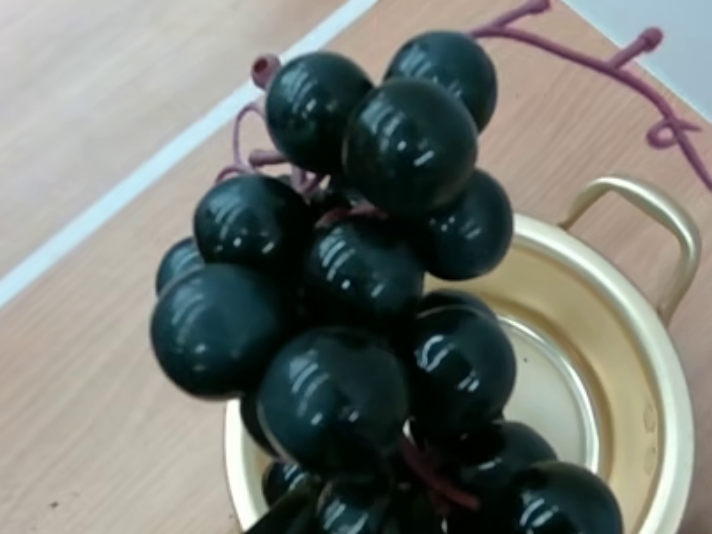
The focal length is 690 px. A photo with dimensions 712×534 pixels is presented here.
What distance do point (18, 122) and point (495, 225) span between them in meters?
0.369

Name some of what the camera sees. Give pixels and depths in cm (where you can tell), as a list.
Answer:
- grapes [368, 342]
- pot [643, 411]: 22.6 cm

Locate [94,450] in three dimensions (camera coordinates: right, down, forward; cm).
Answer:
(-12.3, 8.7, 33.2)

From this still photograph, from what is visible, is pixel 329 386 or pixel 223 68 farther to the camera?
pixel 223 68

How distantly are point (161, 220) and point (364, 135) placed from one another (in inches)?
11.37

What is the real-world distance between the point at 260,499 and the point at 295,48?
25.4cm

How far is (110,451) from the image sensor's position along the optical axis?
33.0 centimetres

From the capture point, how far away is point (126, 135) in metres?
0.392

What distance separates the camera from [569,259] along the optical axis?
0.245 meters

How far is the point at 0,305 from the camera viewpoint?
0.367m

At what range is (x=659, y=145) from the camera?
33.5 cm

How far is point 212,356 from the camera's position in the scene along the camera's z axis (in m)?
0.097

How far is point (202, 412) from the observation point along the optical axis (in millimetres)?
329

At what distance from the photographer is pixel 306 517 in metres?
0.101

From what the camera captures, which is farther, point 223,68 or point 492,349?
point 223,68

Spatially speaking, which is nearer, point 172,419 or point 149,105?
point 172,419

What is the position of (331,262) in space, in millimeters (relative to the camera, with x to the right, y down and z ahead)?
(-3, 0, 103)
